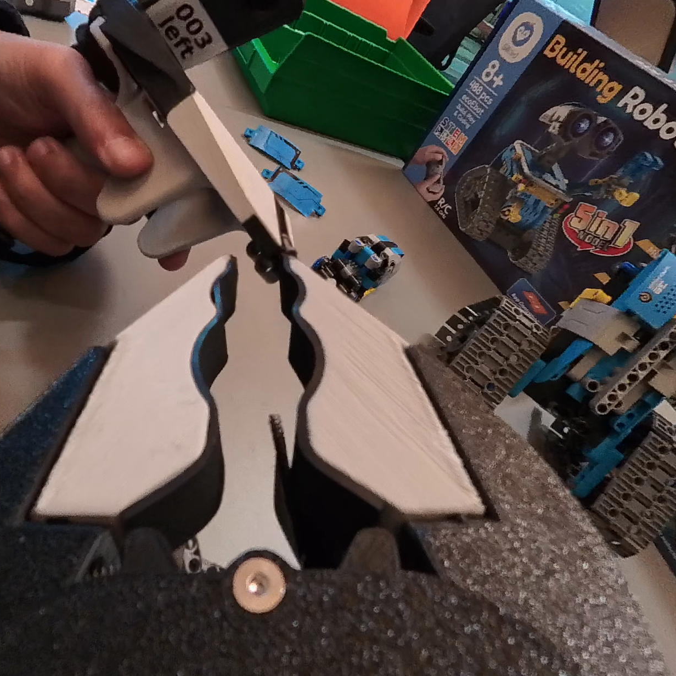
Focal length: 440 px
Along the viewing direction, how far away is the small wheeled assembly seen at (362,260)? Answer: 33.5 centimetres from the camera.
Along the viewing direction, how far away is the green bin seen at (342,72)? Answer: 48.3 centimetres from the camera.
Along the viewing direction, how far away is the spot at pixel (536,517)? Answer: 7.0 centimetres from the camera.
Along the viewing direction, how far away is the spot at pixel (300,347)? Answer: 10.5 centimetres from the camera.
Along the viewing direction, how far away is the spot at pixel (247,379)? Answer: 26.0 centimetres from the camera.
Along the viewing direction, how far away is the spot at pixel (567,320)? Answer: 32.2 centimetres from the camera.
